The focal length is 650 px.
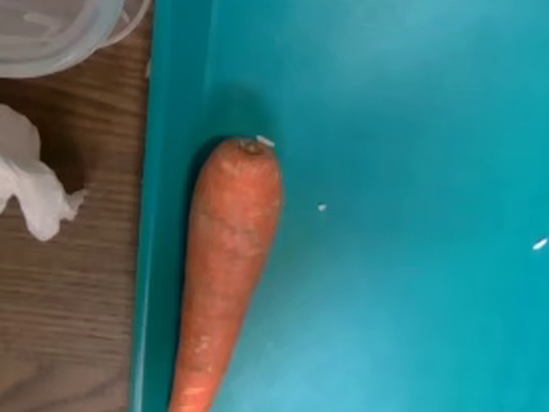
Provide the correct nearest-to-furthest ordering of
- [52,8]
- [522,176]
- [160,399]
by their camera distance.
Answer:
[52,8] → [522,176] → [160,399]

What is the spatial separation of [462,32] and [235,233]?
0.103 m

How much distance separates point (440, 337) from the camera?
0.847ft

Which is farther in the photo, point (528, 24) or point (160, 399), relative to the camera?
point (160, 399)

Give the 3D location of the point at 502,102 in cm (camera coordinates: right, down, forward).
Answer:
(8.2, -3.7, 22.8)

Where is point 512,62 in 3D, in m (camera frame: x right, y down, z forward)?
(0.083, -0.050, 0.223)

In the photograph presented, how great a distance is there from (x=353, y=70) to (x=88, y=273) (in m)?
0.124

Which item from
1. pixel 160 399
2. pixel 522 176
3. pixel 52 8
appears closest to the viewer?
pixel 52 8

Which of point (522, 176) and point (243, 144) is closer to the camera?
point (243, 144)

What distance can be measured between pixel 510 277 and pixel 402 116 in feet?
0.262

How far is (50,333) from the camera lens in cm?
26.1

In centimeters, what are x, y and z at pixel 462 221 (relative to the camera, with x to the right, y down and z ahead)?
(7.2, 0.6, 24.2)

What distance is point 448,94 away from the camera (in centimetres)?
22.7

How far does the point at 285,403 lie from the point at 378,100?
0.426 feet

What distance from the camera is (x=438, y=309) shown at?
25.4 cm

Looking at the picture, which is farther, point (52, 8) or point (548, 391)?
point (548, 391)

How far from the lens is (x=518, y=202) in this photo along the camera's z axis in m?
0.239

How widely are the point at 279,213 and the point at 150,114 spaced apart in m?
0.053

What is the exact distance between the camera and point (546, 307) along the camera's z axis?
10.00 inches

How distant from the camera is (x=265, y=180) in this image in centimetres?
21.1

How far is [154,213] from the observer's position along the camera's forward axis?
0.229 m

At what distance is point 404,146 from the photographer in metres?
0.233

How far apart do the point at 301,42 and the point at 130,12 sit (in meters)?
0.055
